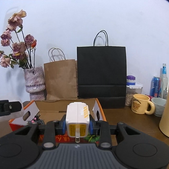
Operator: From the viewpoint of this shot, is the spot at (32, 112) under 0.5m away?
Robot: Yes
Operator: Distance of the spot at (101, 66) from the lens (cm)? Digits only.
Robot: 47.6
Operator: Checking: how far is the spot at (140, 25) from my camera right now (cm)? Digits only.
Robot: 49.6
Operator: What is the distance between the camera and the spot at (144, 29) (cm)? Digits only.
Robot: 49.9
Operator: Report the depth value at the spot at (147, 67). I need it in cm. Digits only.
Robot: 55.7
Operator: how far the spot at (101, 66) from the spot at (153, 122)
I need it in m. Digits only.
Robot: 0.371
